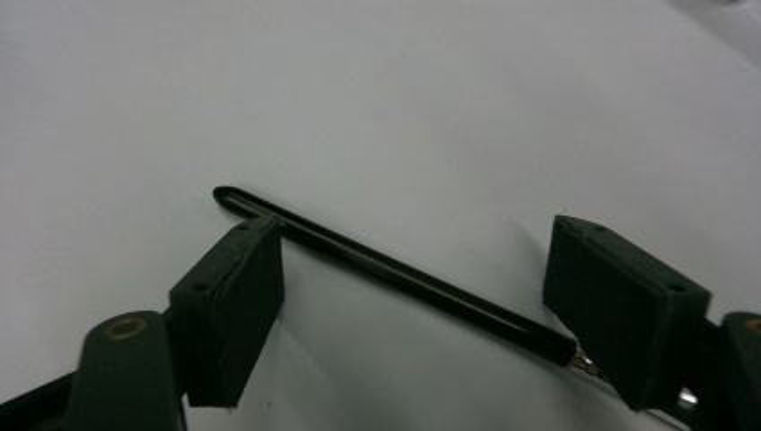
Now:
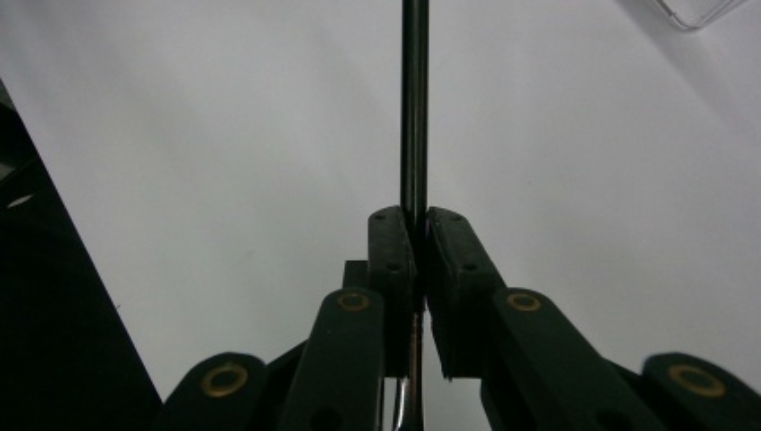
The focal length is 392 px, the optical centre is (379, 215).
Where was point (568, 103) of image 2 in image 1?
[598, 97]
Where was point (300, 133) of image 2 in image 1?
[183, 152]
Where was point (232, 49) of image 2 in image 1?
[86, 37]
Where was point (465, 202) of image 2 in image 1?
[467, 250]
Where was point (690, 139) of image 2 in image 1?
out of view
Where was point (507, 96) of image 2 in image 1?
[508, 89]
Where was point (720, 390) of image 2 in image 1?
on the gripper
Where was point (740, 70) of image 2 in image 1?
out of view
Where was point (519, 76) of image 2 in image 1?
[522, 64]
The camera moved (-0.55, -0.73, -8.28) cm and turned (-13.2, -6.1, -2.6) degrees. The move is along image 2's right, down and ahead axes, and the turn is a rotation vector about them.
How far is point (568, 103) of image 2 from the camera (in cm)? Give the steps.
In image 1: (598, 97)
Lens distortion: small
With the camera's turn undone = (598, 97) rotated by (13.2, 6.1, 2.6) degrees = (693, -11)
Disparity in x = 693 - 568 = 125 px
Pixels from centre = 693 - 379 = 314 px
Depth = (focal length · move right - pixels from centre · move ahead) / disparity = (392 · (-0.55) - 314 · (-8.28)) / 125 = (-215.6 - (-2599.92)) / 125 = 2384.32 / 125 = 19.1 cm
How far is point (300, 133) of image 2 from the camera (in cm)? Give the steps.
In image 1: (183, 152)
Lens distortion: small
With the camera's turn undone = (183, 152) rotated by (13.2, 6.1, 2.6) degrees = (227, 51)
Disparity in y = 51 - 133 = -82 px
Pixels from centre = 51 - 215 = -164 px
Depth = (focal length · move down - pixels from centre · move ahead) / disparity = (392 · (-0.73) - (-164) · (-8.28)) / (-82) = (-286.16 - 1357.92) / (-82) = -1644.08 / (-82) = 20.0 cm
